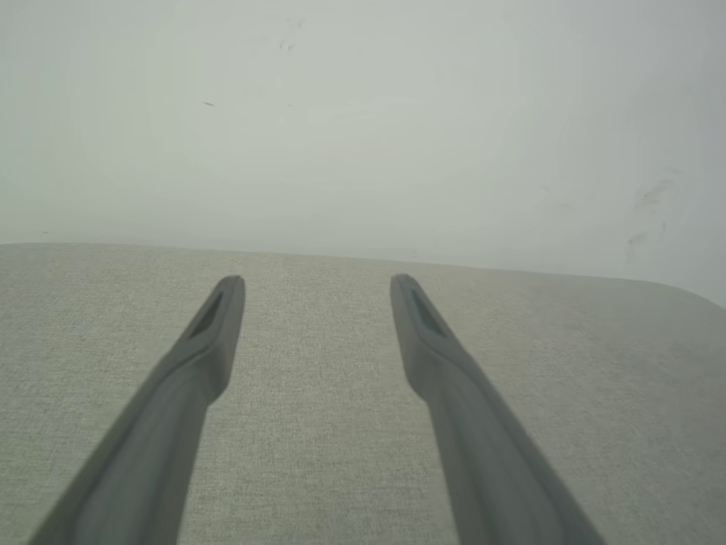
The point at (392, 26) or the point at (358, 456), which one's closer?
point at (358, 456)

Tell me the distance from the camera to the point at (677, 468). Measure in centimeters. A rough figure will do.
28

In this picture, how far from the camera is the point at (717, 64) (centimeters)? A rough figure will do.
65

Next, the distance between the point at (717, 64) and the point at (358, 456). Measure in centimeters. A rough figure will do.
90

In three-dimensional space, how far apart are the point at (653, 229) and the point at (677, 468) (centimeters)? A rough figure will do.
68

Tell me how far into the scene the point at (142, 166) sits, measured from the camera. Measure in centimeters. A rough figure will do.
54

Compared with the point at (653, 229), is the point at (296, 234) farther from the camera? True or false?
False

